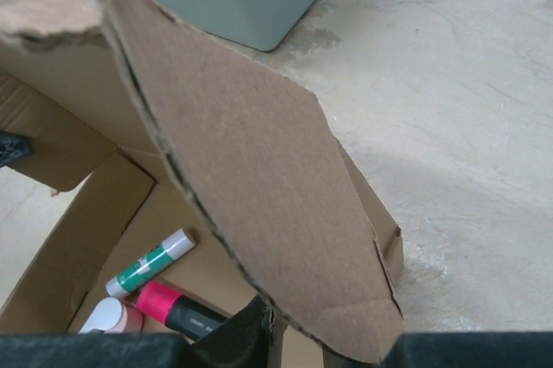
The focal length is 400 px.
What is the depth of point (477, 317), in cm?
27.3
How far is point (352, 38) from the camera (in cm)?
41.4
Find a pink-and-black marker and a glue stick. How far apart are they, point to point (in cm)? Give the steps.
Pink-and-black marker: pixel (165, 304), depth ~ 30.0 cm
Glue stick: pixel (127, 282), depth ~ 32.1 cm
Difference in the image plane ~ 4.0 cm
Depth difference = 32.1 - 30.0 = 2.1 cm
Total distance = sqrt(difference in the image plane**2 + depth difference**2) = sqrt(4.0**2 + 2.1**2) = 4.5 cm
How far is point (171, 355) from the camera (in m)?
0.036
